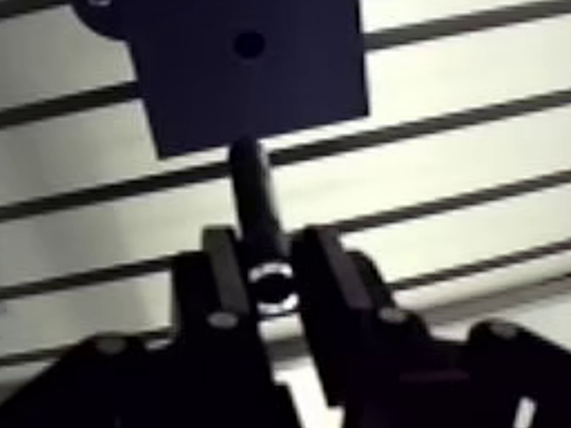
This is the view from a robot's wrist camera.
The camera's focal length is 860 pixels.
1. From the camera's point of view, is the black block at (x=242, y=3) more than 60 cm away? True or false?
false
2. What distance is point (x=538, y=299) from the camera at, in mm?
471 mm
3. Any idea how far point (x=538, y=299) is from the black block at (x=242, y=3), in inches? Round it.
11 in
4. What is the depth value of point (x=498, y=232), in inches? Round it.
17 in
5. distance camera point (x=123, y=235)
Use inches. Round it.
16 in
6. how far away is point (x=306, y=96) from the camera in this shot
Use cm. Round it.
28 cm
